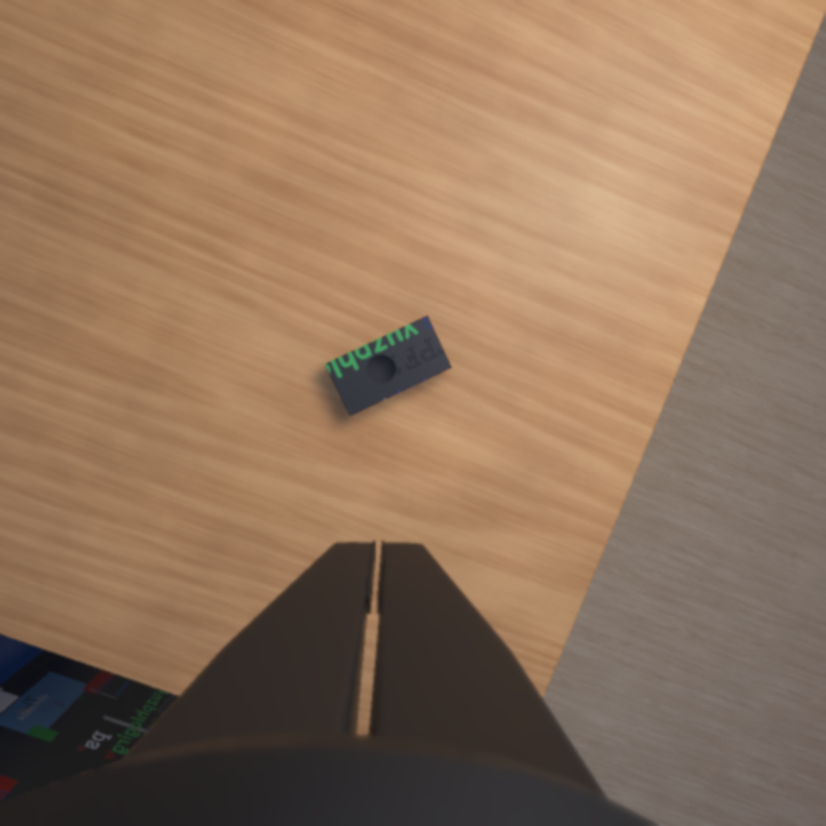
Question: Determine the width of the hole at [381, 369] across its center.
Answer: 0.017m

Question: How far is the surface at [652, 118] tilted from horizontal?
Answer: 0°

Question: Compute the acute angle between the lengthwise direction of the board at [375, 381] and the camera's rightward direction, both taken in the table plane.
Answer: 25°

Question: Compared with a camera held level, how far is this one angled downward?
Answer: 85°

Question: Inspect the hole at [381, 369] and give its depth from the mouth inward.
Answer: 0.007m

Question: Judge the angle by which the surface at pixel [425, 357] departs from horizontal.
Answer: 0°

